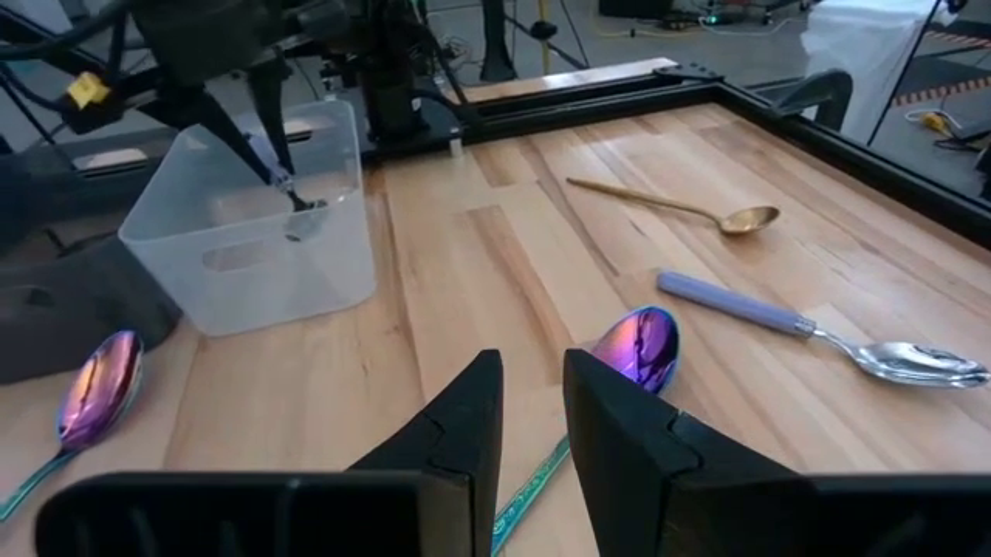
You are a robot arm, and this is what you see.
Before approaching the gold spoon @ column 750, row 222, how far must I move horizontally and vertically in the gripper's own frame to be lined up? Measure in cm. It's 18.4 centimetres right and 3.5 centimetres down in the gripper's frame.
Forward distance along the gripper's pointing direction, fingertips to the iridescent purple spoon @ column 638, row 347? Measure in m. About 0.135 metres, forward only.
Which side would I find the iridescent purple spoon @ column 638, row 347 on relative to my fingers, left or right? Right for the iridescent purple spoon @ column 638, row 347.
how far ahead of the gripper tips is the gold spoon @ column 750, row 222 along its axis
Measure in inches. 10.8 inches along the approach axis.
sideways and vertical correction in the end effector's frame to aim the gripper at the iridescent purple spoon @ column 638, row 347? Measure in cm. You'd move 6.4 centimetres right and 6.7 centimetres down.
